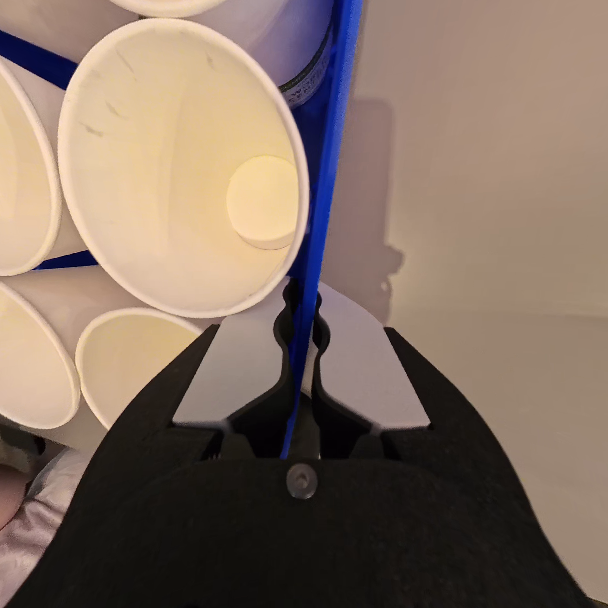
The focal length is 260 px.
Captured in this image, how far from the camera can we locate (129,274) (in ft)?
0.335

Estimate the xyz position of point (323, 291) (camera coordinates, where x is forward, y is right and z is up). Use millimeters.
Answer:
(115, 9, 5)

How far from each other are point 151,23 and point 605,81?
22.0 cm

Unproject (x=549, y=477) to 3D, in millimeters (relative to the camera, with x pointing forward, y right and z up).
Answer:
(224, 216, -153)

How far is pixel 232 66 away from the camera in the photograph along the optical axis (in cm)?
7.5

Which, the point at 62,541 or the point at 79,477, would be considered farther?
the point at 79,477

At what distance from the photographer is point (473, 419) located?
0.064 metres

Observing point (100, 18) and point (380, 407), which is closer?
point (380, 407)

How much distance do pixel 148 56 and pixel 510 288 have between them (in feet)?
0.748

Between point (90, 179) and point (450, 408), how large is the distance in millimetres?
141

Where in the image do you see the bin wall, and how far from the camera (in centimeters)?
[493,230], 17.1 centimeters

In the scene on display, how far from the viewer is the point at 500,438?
0.221 meters

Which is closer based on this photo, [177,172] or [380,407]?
[380,407]

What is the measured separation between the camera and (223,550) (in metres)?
0.040

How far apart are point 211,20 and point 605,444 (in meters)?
0.357

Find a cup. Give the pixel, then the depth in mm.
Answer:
[164,164], 114 mm

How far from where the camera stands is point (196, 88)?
8.9cm

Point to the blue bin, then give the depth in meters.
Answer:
(329, 164), 0.084 meters

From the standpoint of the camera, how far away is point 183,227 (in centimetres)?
12.8

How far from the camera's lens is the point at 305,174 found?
0.254 feet
